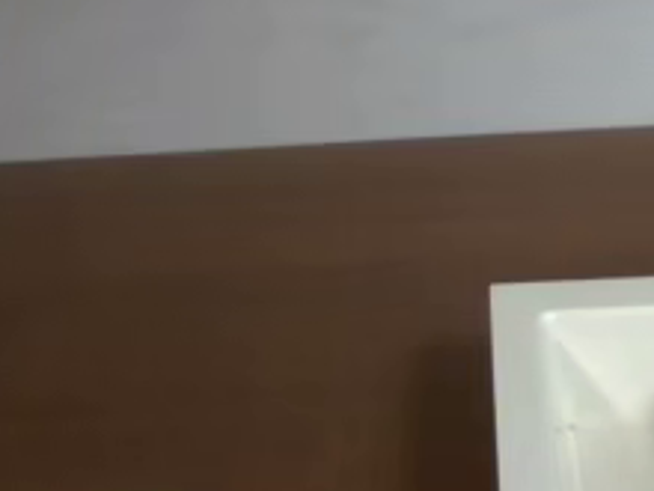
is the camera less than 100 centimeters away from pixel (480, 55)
yes
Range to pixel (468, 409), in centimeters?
38 centimeters
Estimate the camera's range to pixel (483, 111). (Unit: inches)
24 inches
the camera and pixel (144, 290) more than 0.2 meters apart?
yes
